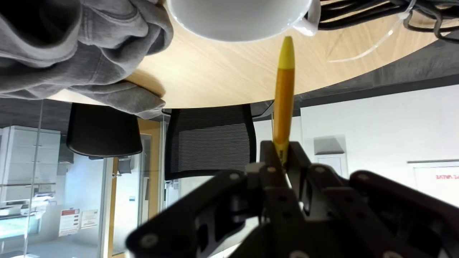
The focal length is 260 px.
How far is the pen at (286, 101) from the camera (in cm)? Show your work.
Actual size ≈ 1.1 cm
Opposite edges: (274, 100), (293, 102)
Size in the image = √((293 − 274)² + (102 − 100)²) = 19 px
Distance = focal length × actual size ÷ size in the image = 260 × 1.1 ÷ 19 = 15.1 cm
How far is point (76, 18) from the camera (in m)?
0.18
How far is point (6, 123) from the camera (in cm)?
402.3
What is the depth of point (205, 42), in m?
0.41
